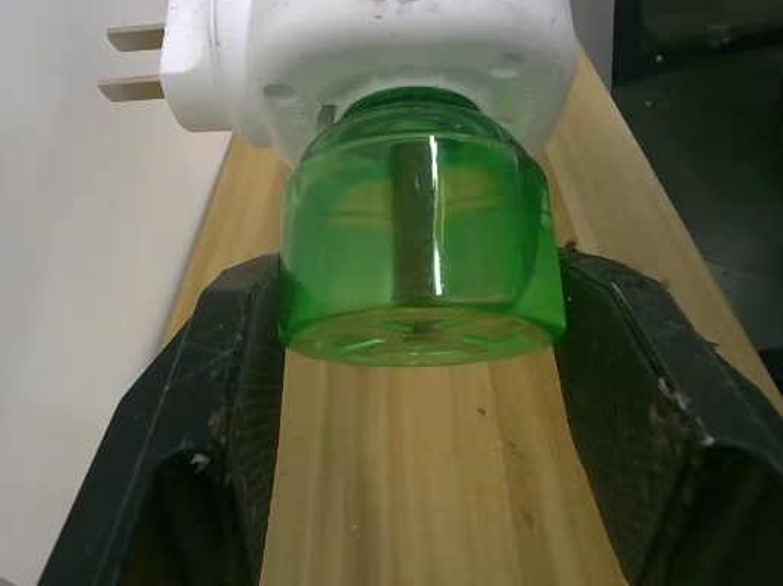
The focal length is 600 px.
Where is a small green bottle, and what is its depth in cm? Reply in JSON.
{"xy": [421, 254], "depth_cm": 7.4}
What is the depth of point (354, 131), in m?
0.08
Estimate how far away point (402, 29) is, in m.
0.08
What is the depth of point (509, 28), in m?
0.08
